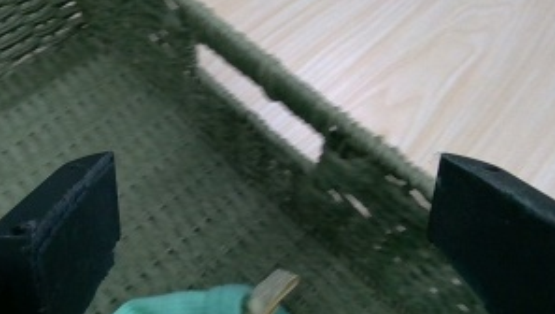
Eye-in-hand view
Estimate how far from the lens the basket at pixel column 255, row 73 is.
15.9 cm.
Measure how far the spot at pixel column 170, row 169 and the basket at pixel column 255, row 73 are from each other.
12.1 cm.
Give the 3D distance separating the spot at pixel column 303, row 161 and the spot at pixel column 460, row 146.
14.7 cm.
